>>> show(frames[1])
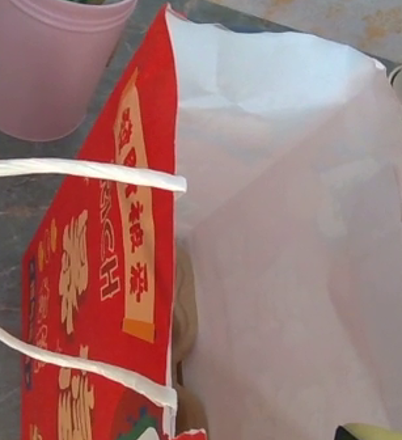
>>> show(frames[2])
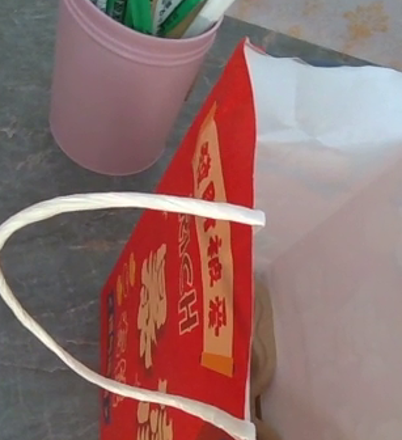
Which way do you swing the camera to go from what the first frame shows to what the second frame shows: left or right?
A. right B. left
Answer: B. left
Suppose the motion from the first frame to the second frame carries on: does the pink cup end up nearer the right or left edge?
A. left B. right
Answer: B. right
